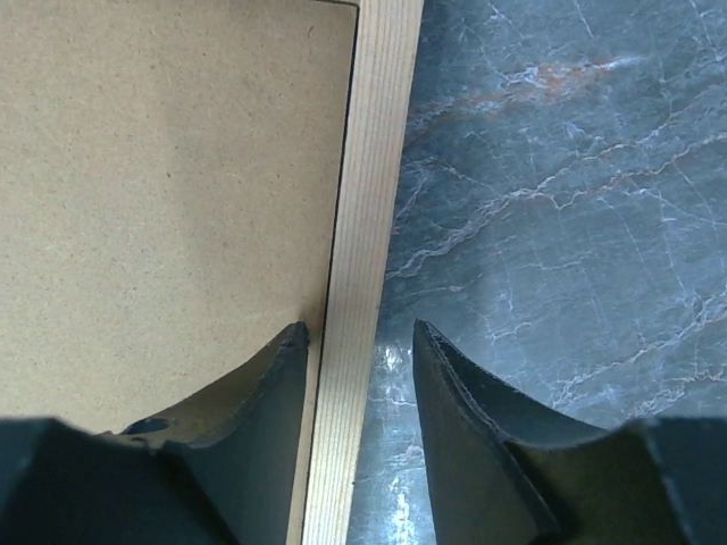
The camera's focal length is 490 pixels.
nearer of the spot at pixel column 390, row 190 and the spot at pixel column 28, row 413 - The spot at pixel column 390, row 190
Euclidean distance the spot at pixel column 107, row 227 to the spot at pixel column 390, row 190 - 0.086 m
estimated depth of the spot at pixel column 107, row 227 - 0.147 m
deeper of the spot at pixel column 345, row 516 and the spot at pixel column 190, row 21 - The spot at pixel column 345, row 516
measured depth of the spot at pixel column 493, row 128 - 0.143 m
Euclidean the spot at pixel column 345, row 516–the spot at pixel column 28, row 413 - 0.116 m
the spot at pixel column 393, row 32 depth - 0.128 m
